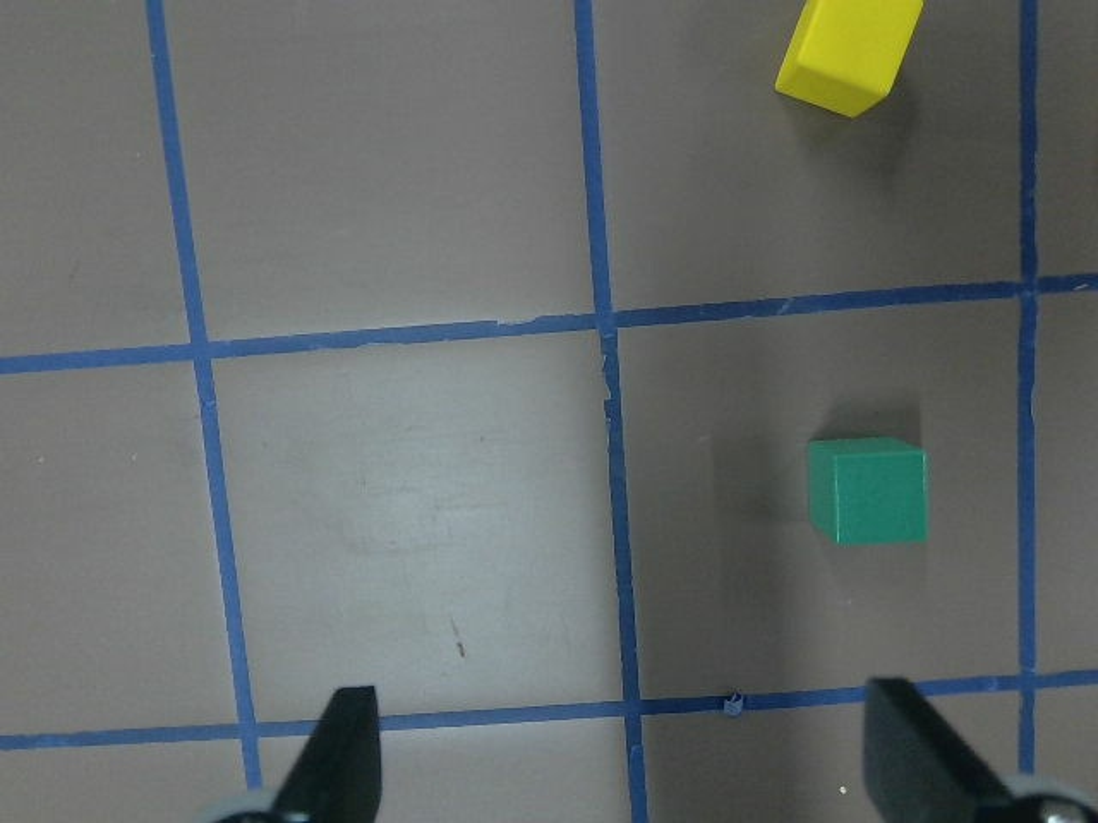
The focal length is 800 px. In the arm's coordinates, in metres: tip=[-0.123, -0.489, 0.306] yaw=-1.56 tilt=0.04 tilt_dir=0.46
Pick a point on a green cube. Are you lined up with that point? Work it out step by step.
Green cube: at (867, 489)
Where the gripper would land: (587, 470)
Error right in the picture ≈ 0.146 m
Error up in the picture ≈ -0.007 m
Picture right, in the arm's axes = (cos(yaw), sin(yaw)) = (cos(-1.56), sin(-1.56)) = (0.011, -1.000)
Picture up, in the arm's axes = (-sin(yaw), cos(yaw)) = (1.000, 0.011)
Move = error right × picture right + error up × picture up = 0.146 × (0.011, -1.000) + (-0.007) × (1.000, 0.011) = (-0.005, -0.146) m
Goal = tip + move = (-0.123, -0.489) + (-0.005, -0.146) = (-0.128, -0.635) m
Distance to move = √((-0.005)² + (-0.146)²) = 0.146 m
Lined up (within 0.02 m)? 0.146 ≥ 0.02, so no
